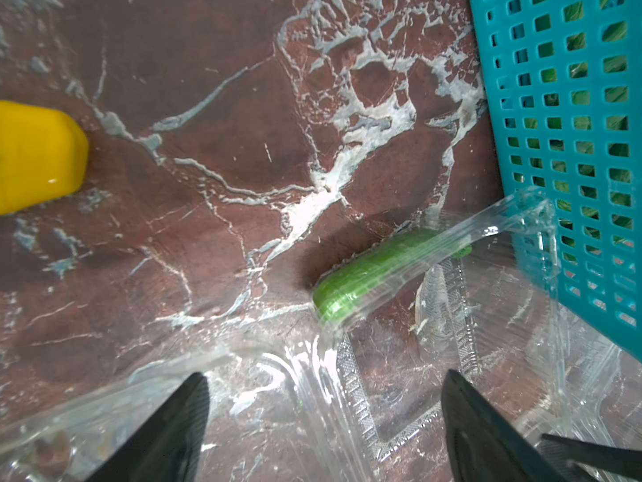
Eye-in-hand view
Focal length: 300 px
tool-frame up/down offset to the teal basket near <612, 37> ... Up by 94 millimeters.
the teal basket near <612, 37> L/R ... Right.
the teal basket near <612, 37> camera range ... 117 millimeters.
